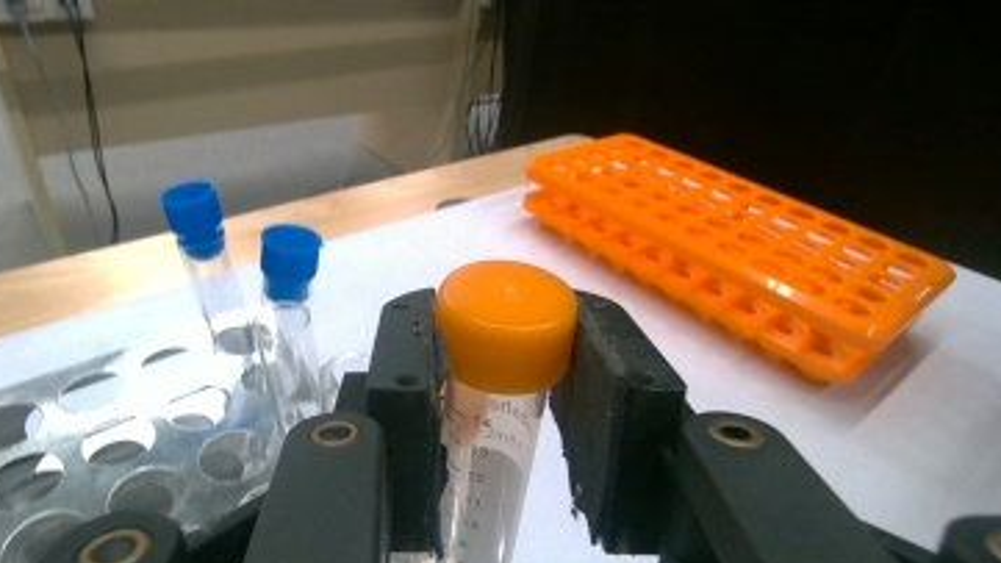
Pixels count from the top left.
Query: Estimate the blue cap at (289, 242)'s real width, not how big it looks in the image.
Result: 1.5 cm
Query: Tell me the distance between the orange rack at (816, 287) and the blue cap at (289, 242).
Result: 29.3 cm
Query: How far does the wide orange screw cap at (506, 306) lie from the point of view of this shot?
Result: 9.9 cm
